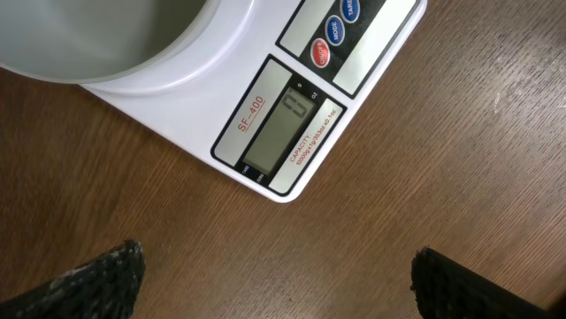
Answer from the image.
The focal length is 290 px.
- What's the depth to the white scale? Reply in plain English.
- Its depth is about 0.165 m.
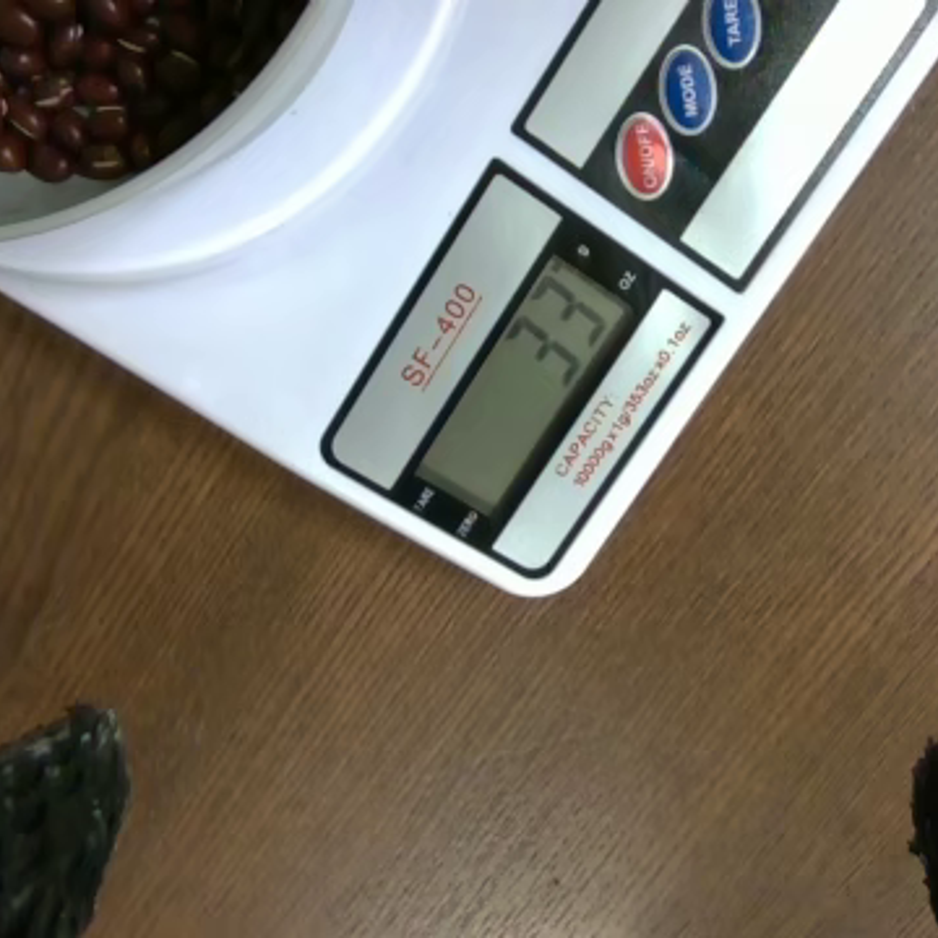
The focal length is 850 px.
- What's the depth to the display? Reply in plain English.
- Its depth is about 0.171 m.
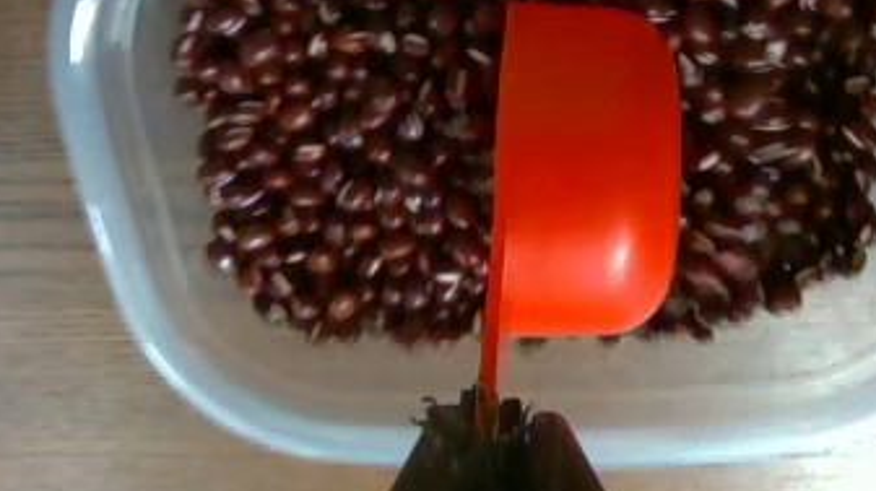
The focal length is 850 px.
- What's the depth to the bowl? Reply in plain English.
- Its depth is about 0.160 m.
